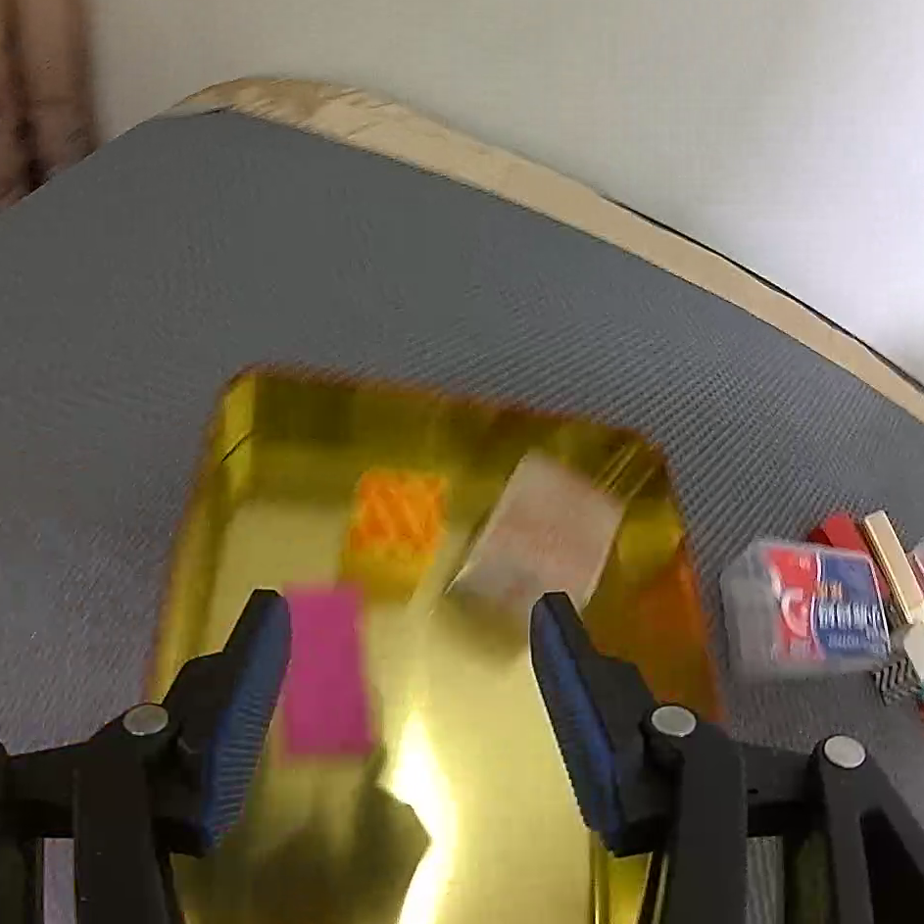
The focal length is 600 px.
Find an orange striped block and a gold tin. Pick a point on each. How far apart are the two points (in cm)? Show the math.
Orange striped block: at (397, 526), depth ≈ 21.3 cm
Gold tin: at (223, 511), depth ≈ 23.0 cm
Difference across the image ≈ 6.9 cm
Depth difference = 23.0 - 21.3 = 1.7 cm
Straight-line distance = sqrt(difference across the image^2 + depth difference^2) = sqrt(6.9^2 + 1.7^2) = 7.1 cm
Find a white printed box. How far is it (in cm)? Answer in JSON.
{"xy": [542, 541], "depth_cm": 20.7}
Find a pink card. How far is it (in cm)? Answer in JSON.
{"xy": [326, 673], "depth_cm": 18.7}
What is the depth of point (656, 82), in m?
0.406
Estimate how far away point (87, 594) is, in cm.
20.9
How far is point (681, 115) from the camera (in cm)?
41.6
